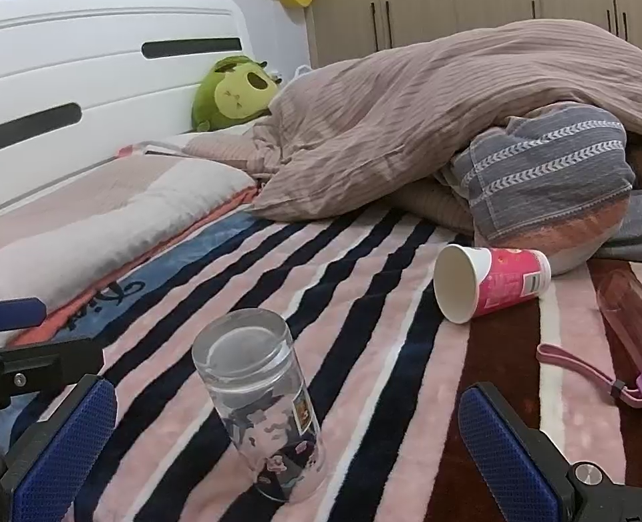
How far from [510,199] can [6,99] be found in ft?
3.296

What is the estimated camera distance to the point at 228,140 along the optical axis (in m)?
0.949

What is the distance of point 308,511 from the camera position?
9.76 inches

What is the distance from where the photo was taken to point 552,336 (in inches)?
14.54

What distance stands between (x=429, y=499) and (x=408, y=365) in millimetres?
145

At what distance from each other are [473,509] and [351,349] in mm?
210

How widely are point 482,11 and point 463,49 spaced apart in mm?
1462

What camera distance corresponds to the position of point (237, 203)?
0.809 m

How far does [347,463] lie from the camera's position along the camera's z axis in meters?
0.281

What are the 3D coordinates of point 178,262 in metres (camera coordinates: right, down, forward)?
(-0.217, 0.002, 0.599)

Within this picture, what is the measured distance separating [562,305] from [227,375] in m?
0.388

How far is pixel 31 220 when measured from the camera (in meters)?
0.599

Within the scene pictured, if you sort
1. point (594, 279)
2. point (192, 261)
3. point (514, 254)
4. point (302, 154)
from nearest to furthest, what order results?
1. point (514, 254)
2. point (594, 279)
3. point (192, 261)
4. point (302, 154)

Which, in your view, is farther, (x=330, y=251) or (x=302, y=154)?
(x=302, y=154)

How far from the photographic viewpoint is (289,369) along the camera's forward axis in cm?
21.8

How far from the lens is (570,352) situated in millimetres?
344

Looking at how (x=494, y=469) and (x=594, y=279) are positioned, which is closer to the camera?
(x=494, y=469)

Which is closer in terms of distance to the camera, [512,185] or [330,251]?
[512,185]

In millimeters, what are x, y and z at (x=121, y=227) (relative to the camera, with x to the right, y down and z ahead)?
(-299, -51, 565)

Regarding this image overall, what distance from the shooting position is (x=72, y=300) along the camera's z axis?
18.41 inches

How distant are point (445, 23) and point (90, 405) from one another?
2.217 metres

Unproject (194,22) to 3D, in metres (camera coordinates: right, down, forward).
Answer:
(-0.423, -0.834, 1.205)

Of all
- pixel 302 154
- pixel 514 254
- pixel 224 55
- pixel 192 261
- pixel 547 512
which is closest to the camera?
pixel 547 512
